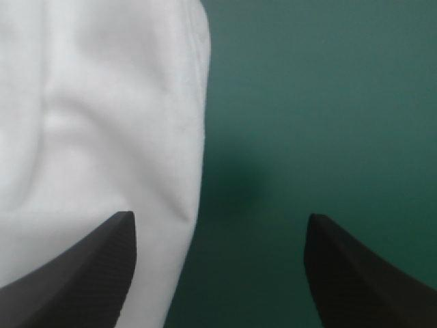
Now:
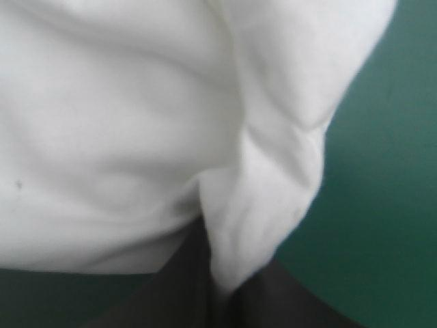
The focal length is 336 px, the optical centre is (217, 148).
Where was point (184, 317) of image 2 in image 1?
on the gripper
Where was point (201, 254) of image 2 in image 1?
on the gripper
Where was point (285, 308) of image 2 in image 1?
on the gripper
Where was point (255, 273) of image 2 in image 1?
on the gripper
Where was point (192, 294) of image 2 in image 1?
on the gripper
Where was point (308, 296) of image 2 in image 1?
on the gripper
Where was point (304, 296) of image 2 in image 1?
on the gripper
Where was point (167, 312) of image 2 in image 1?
on the gripper
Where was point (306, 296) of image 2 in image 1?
on the gripper
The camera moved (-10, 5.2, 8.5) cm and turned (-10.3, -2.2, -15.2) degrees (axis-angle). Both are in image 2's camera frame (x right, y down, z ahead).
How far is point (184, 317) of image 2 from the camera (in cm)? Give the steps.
Match in image 1: it moves with the camera, so can't triangulate
Estimated depth ≈ 6.2 cm
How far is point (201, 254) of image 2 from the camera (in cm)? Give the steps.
Match in image 1: it moves with the camera, so can't triangulate
Estimated depth ≈ 8.9 cm
